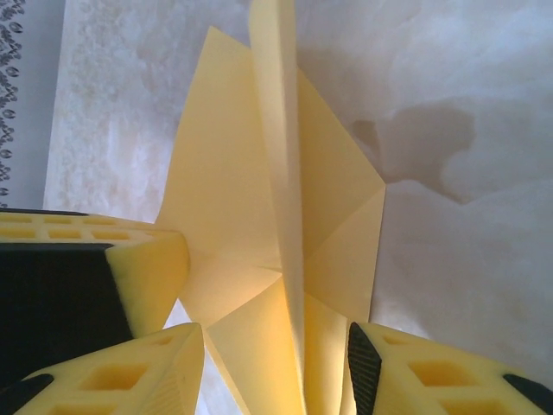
- Camera-wise, pixel (x=454, y=239) or pixel (x=111, y=118), which is closer? Tell me briefly.
- Of pixel (x=454, y=239) and pixel (x=111, y=118), the camera is closer to pixel (x=454, y=239).
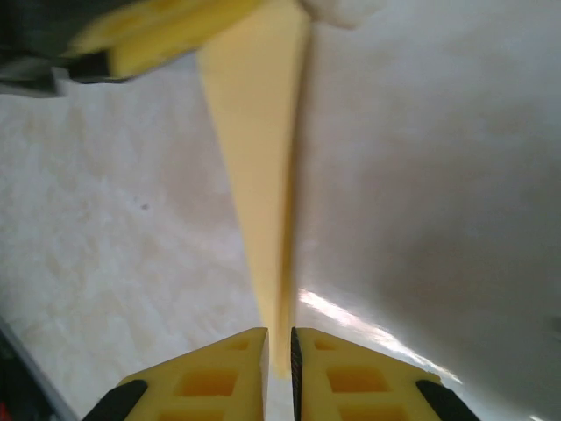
- Camera-wise, pixel (x=149, y=82) or pixel (x=503, y=251), which is closer? Tell me briefly.
- Of pixel (x=149, y=82) and pixel (x=503, y=251), the camera is closer to pixel (x=503, y=251).
